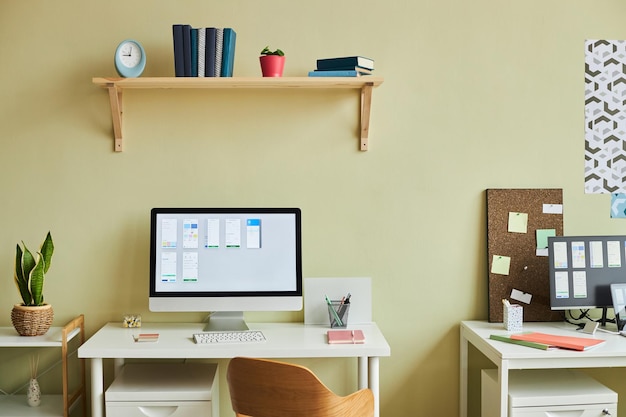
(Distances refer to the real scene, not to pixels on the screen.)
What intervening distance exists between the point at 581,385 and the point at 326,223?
4.19ft

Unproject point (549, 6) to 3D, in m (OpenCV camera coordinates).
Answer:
(1.10, -0.94, 3.00)

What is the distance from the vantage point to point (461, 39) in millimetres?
2982

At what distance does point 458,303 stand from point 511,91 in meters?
1.02

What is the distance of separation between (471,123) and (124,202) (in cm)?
163

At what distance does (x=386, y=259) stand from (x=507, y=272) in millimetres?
560

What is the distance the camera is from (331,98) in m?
2.95

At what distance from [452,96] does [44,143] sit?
73.7 inches

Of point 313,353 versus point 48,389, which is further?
point 48,389

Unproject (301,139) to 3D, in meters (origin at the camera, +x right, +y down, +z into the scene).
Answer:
(-0.05, -0.31, 2.96)

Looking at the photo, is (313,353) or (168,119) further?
(168,119)

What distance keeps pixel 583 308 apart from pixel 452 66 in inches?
48.6

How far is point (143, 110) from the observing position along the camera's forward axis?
2.94m

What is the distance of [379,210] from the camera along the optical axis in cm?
299

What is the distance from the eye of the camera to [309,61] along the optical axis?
294cm

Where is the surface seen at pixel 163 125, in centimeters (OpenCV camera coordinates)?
(-68, -38, 294)

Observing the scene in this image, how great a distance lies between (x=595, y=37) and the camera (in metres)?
3.03

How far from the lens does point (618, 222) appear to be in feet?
10.1

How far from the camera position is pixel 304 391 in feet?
6.68

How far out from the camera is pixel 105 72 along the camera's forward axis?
2938 millimetres

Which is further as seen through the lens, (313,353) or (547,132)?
(547,132)
